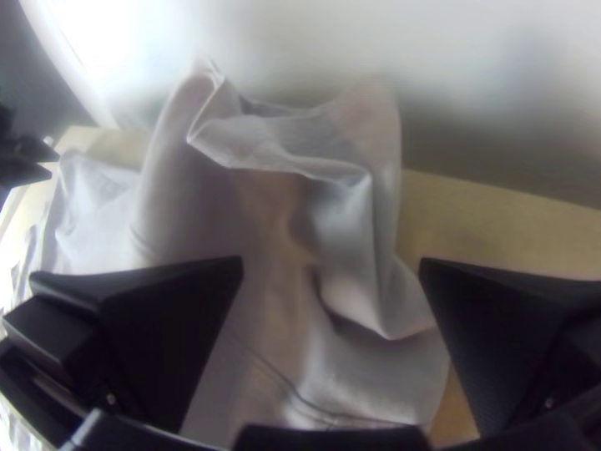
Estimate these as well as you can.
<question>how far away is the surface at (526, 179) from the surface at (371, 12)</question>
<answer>329 mm</answer>
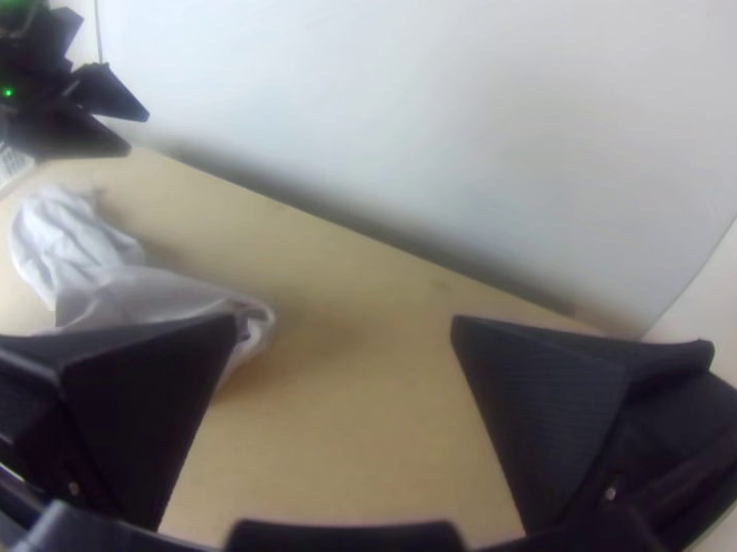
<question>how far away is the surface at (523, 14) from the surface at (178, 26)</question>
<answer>789 mm</answer>
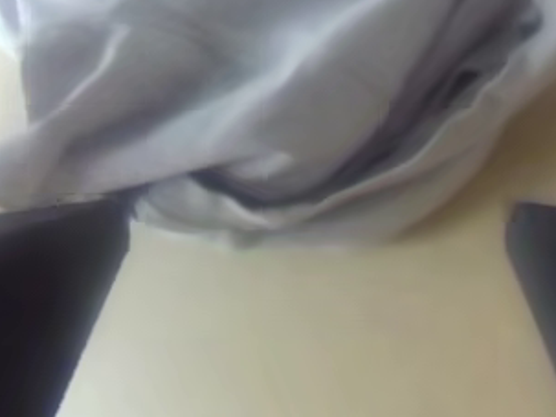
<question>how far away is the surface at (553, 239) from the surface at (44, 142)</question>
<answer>204 mm</answer>
